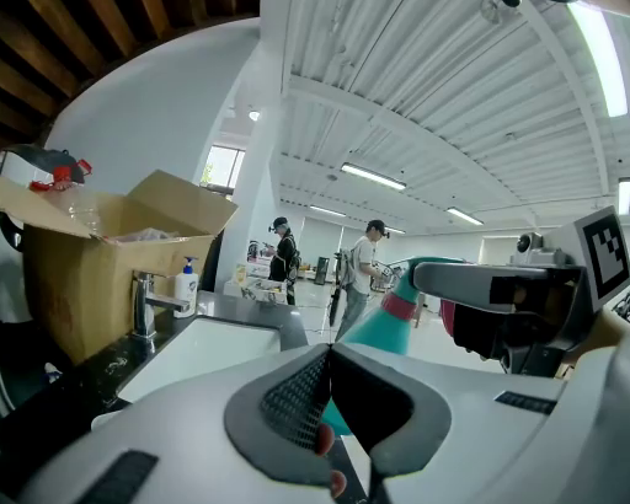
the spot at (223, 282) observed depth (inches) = 68.2
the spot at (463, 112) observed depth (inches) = 52.6
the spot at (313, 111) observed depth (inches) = 80.4
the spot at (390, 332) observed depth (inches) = 5.7
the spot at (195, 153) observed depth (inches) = 35.0
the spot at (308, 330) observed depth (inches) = 99.4
